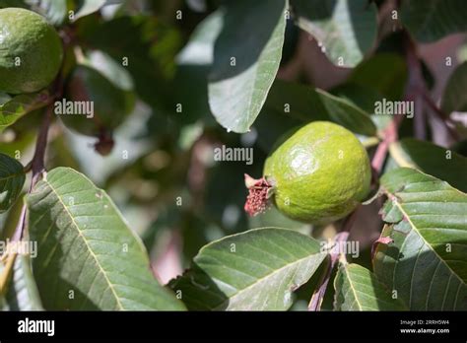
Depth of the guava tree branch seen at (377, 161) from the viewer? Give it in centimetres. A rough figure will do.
49 cm.
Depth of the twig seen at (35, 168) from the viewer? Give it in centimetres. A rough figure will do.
45 cm.
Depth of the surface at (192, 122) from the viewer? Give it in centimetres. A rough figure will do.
56 cm.
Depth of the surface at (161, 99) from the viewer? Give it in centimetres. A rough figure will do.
57 cm.
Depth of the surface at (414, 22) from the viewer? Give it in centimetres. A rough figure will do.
51 cm.
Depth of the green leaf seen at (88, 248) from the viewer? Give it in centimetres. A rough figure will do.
42 cm.
